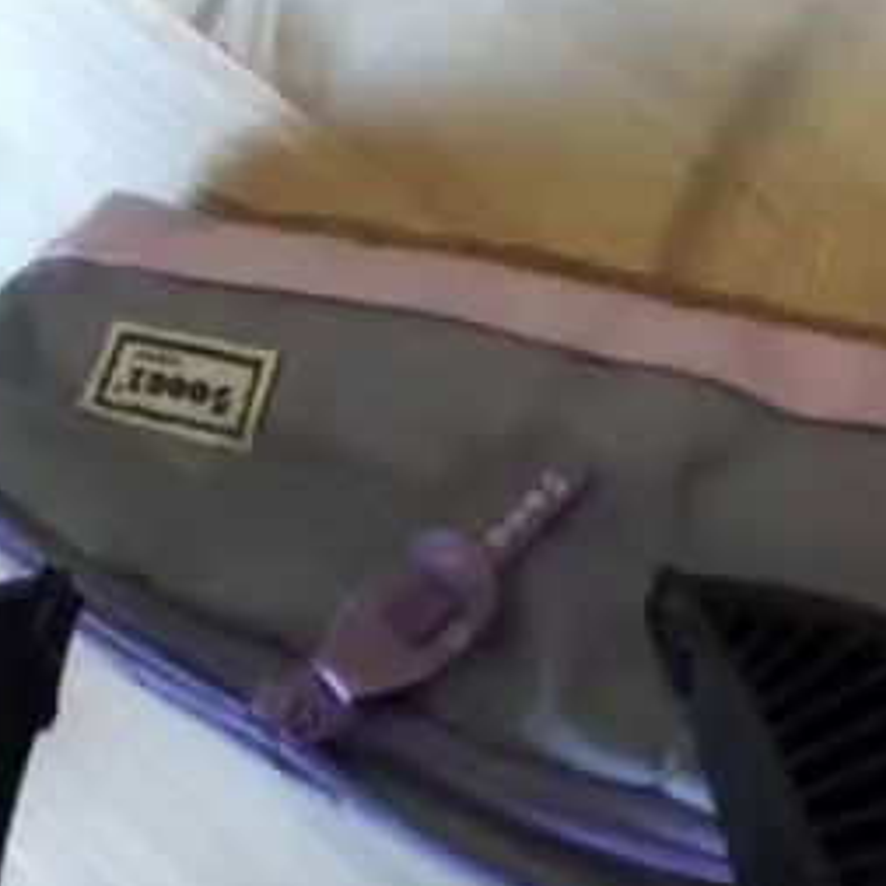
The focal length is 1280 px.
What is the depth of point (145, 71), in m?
0.295
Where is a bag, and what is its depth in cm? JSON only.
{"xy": [758, 513], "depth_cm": 21.7}
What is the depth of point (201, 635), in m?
0.219
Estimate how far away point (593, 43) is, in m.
0.247
